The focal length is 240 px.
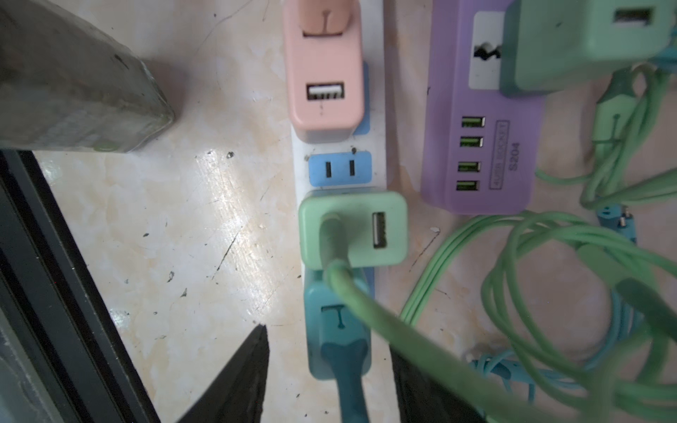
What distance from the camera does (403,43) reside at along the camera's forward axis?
14.5 cm

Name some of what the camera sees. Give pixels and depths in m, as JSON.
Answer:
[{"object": "green plug", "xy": [353, 228], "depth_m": 0.085}, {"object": "white power strip", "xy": [300, 172], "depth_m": 0.127}, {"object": "pink plug", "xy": [324, 73], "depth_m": 0.077}, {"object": "purple power strip", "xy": [476, 165], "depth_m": 0.129}, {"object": "teal plug", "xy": [339, 322], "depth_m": 0.078}]

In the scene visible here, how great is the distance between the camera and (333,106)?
0.260 feet

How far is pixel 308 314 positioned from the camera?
8.1cm

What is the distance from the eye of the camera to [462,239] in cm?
16.0

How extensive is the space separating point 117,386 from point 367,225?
226 mm

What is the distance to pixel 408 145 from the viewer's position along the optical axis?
0.505 ft

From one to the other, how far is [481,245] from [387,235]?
0.119 m

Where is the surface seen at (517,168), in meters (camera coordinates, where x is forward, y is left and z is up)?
(0.127, -0.101, 0.016)

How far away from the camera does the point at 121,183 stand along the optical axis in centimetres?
15.4

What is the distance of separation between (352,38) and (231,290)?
0.160 metres

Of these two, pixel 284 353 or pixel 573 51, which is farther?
pixel 284 353

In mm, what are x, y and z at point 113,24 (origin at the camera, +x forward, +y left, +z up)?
(141, 128, 98)

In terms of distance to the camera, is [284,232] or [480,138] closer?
[480,138]

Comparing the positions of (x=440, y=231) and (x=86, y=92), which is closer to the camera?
(x=86, y=92)

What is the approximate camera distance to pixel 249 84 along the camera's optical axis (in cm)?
14.7

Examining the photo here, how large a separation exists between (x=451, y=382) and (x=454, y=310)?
14.4cm

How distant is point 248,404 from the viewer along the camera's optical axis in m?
0.078
